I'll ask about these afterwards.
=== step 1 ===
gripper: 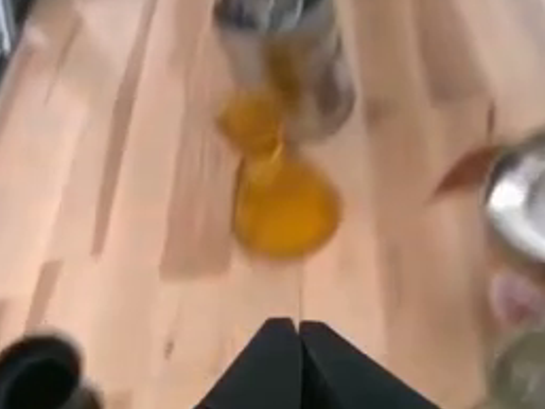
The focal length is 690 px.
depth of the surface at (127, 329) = 39.9 centimetres
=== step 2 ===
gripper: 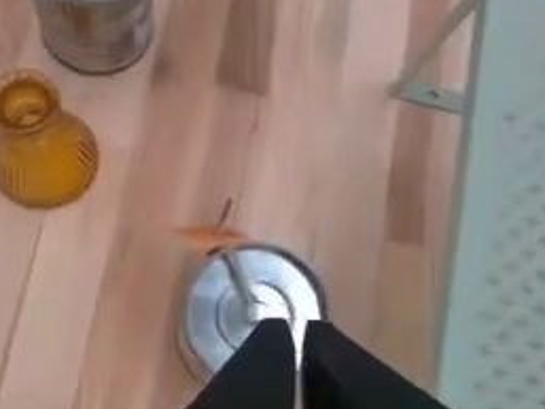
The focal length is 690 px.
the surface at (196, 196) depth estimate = 45.5 centimetres
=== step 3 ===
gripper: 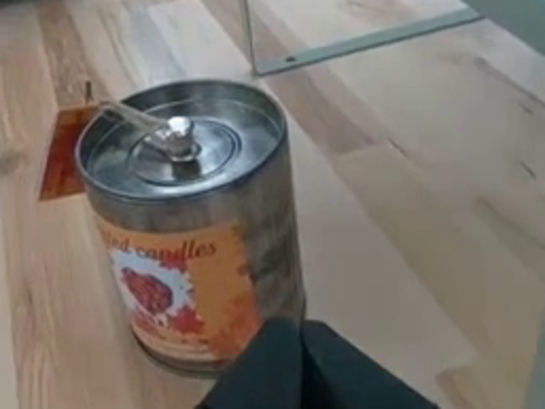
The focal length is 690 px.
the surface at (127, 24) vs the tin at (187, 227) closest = The tin at (187, 227)
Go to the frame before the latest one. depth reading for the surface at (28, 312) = 41.3 centimetres
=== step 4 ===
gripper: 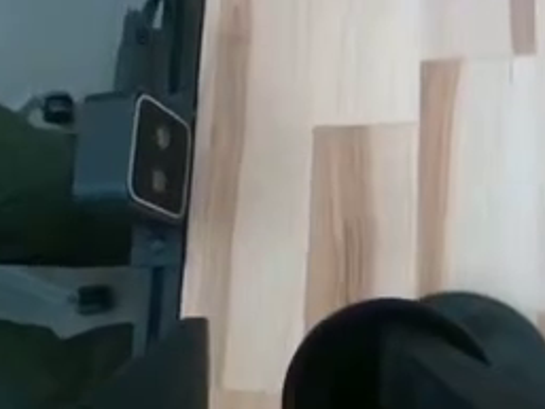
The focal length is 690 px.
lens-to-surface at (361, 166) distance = 27.0 centimetres
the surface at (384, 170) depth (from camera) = 26.7 centimetres
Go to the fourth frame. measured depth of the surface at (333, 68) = 28.1 centimetres
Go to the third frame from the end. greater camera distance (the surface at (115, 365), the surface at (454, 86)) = The surface at (454, 86)
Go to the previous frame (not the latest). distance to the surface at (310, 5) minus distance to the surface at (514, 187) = 19.4 centimetres
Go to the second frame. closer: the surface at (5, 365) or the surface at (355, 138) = The surface at (5, 365)
